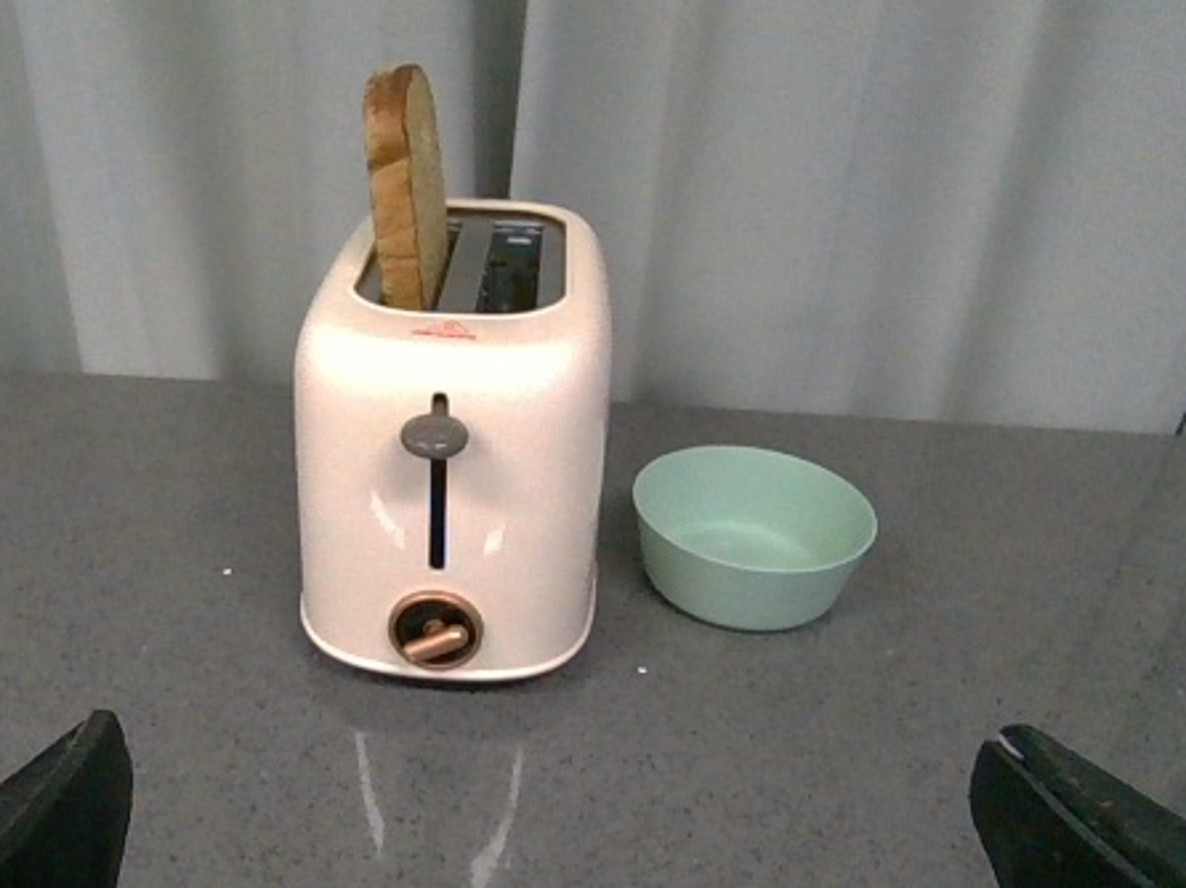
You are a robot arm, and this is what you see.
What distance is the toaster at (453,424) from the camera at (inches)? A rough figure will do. 15
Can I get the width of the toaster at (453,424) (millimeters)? 122
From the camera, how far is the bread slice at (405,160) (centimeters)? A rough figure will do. 42
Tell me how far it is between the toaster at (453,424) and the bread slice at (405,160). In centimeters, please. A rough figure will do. 12
